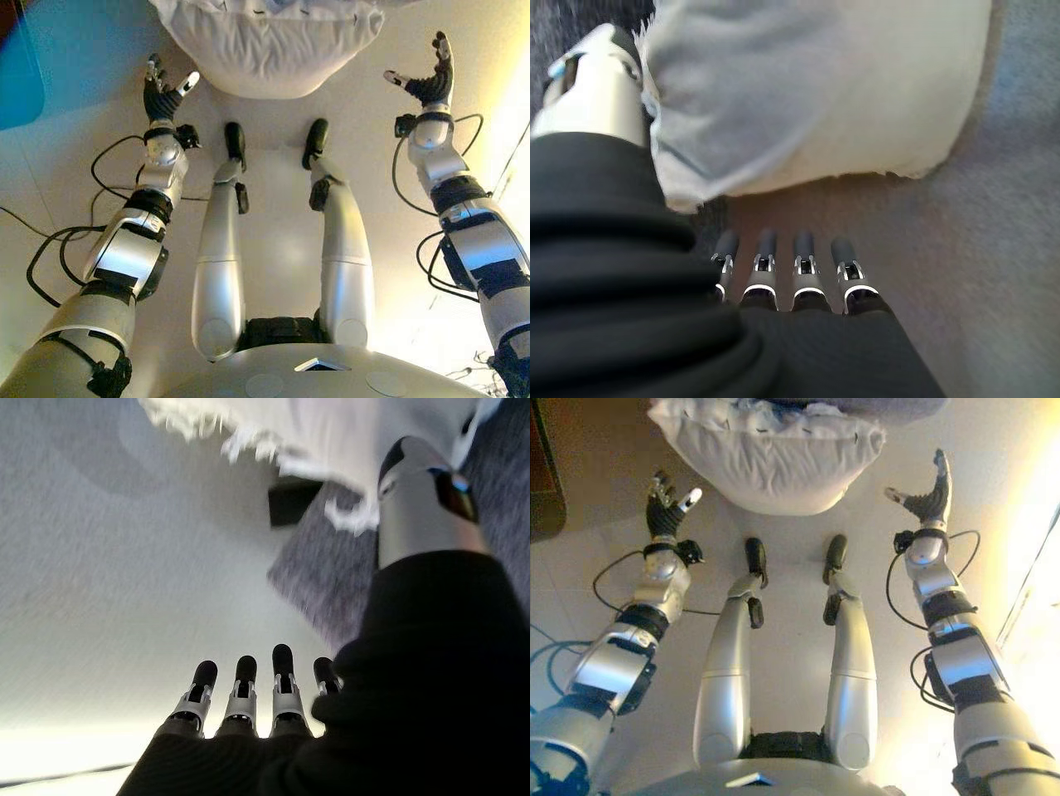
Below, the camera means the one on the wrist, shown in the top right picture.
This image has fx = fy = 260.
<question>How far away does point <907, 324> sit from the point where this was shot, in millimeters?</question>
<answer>roughly 387 mm</answer>
